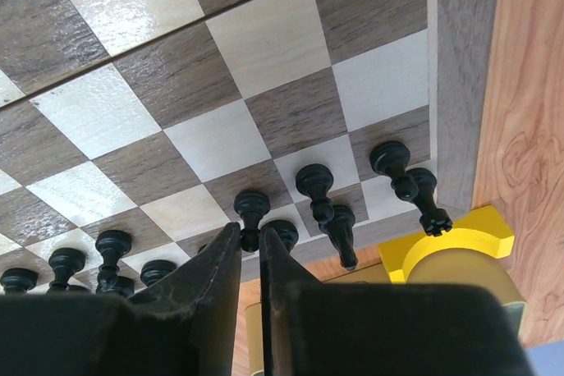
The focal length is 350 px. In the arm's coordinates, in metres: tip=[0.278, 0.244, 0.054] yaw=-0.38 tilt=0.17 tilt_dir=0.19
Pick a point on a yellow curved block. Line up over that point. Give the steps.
Yellow curved block: at (480, 233)
Going straight down, the gripper lands at: (247, 218)
Offset right in the image ~ 0.142 m
Offset up in the image ~ -0.054 m
Image right, in the arm's axes = (cos(yaw), sin(yaw)) = (cos(-0.38), sin(-0.38)) = (0.929, -0.371)
Image up, in the arm's axes = (-sin(yaw), cos(yaw)) = (0.371, 0.929)
Move = offset right * image right + offset up * image up = 0.142 * (0.929, -0.371) + (-0.054) * (0.371, 0.929) = (0.112, -0.103) m
Target = tip + move = (0.278, 0.244) + (0.112, -0.103) = (0.390, 0.141) m
Length of the move = sqrt(0.112**2 + (-0.103)**2) = 0.152 m
Already lined up (within 0.02 m)? 0.152 >= 0.02, so no
